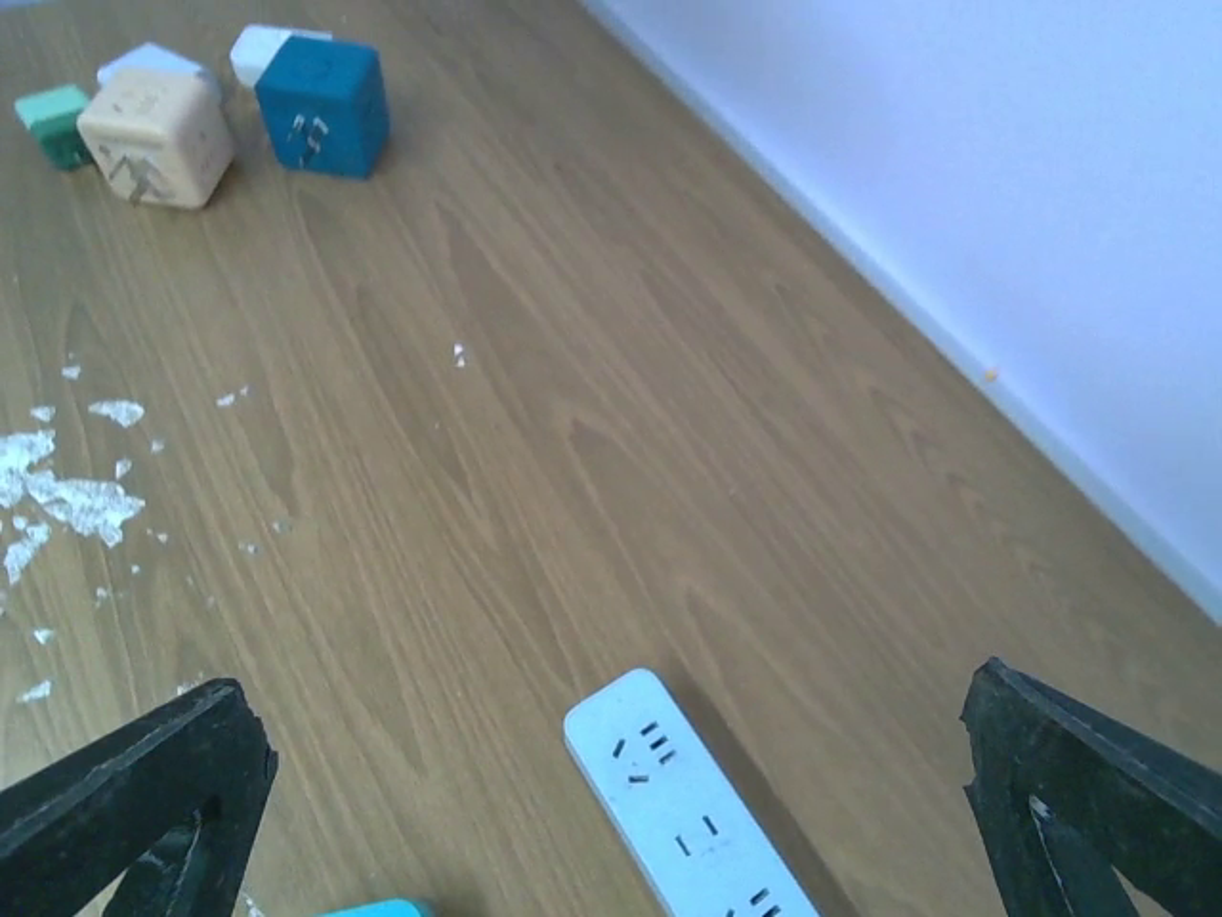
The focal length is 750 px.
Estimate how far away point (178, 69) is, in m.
0.486
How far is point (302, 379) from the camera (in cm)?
40.3
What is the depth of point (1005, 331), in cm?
43.7
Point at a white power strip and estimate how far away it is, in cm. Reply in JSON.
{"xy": [711, 864], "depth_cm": 27.1}
